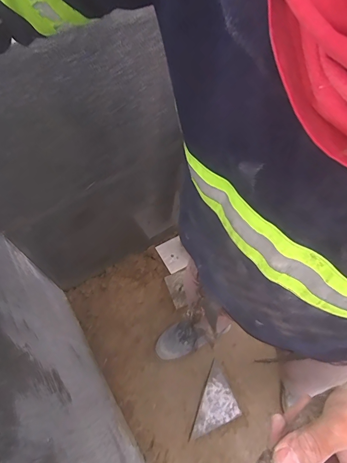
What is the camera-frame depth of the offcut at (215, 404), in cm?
116.4
